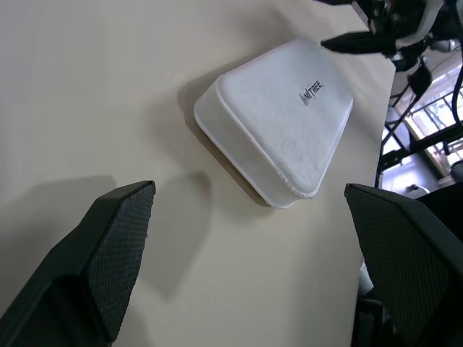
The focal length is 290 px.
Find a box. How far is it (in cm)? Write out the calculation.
Location: (279, 134)
Opposite edges: (241, 65), (329, 164)
Apparent size = √((329 − 241)² + (164 − 65)²) = 132 px
True size ≈ 8.1 cm
Depth = focal length × true size / apparent size = 290 × 8.1 / 132 = 17.8 cm
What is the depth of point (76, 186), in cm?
11.5
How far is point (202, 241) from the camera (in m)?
0.141
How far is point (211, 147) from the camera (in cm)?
17.1
